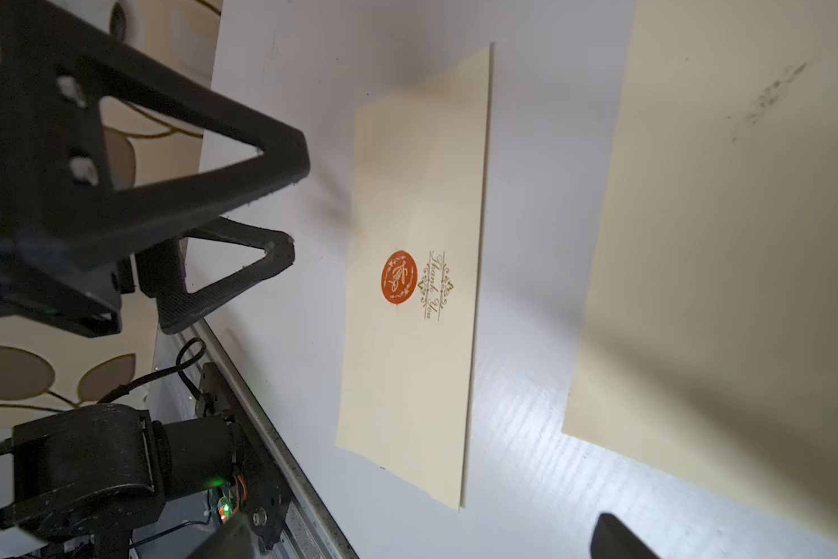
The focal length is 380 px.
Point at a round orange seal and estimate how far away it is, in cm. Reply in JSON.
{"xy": [398, 275], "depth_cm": 23.0}
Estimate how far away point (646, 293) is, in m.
0.14
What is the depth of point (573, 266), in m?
0.16
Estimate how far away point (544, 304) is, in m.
0.17
